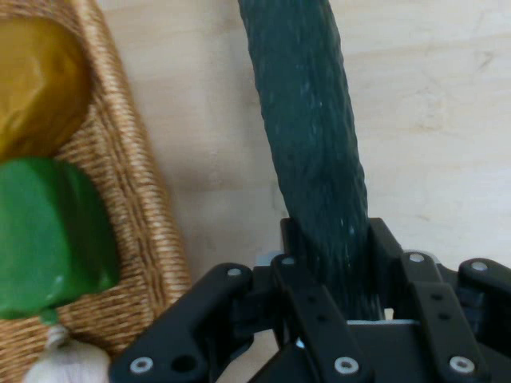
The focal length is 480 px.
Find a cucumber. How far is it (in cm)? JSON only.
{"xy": [315, 144], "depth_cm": 17.3}
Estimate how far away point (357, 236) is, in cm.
17.6
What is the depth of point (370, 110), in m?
0.261
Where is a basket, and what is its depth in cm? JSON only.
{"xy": [131, 199], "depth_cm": 27.8}
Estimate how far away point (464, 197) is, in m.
0.249
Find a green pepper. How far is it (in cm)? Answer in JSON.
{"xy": [49, 238], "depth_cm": 23.0}
